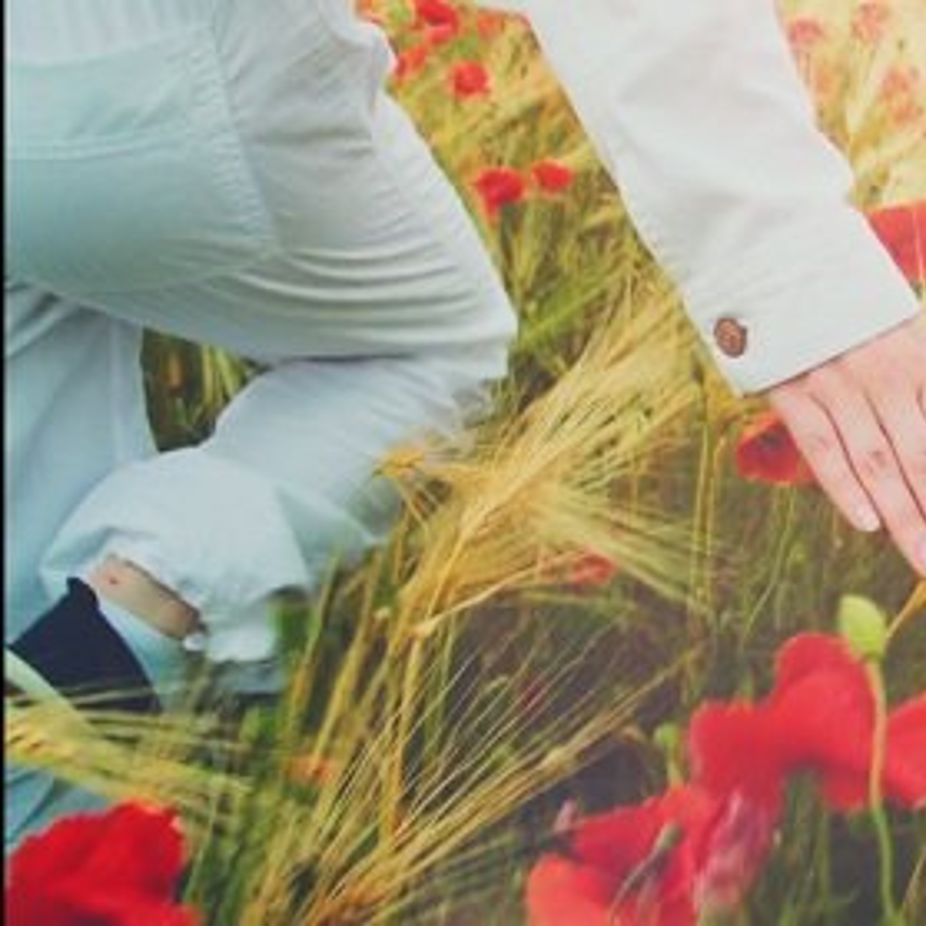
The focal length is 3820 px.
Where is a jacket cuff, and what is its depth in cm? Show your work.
Position in the image: (801, 303)
Opposite edges: (705, 343), (897, 270)
Apparent span = √((897 − 705)² + (343 − 270)²) = 205 px
Physical span ≈ 11.5 cm
Depth = focal length × physical span / apparent span = 3820 × 11.5 / 205 = 214.3 cm
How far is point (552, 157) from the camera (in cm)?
220.8
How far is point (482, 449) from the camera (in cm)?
218.1
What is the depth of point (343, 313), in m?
2.137
